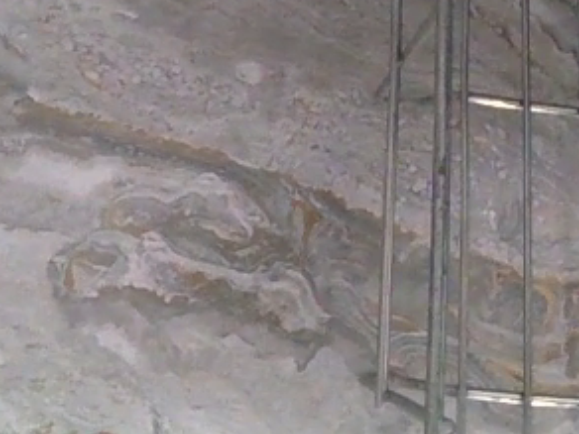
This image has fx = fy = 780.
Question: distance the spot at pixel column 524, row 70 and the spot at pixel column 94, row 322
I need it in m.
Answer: 0.21

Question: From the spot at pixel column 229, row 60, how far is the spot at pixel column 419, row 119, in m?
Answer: 0.08

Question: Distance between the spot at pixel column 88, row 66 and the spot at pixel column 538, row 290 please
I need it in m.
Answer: 0.20

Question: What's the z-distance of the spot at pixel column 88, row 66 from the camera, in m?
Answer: 0.30

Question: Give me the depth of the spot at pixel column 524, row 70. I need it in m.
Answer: 0.34

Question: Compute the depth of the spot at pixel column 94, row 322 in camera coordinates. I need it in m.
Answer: 0.28

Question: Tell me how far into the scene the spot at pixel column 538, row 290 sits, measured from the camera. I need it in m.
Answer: 0.32

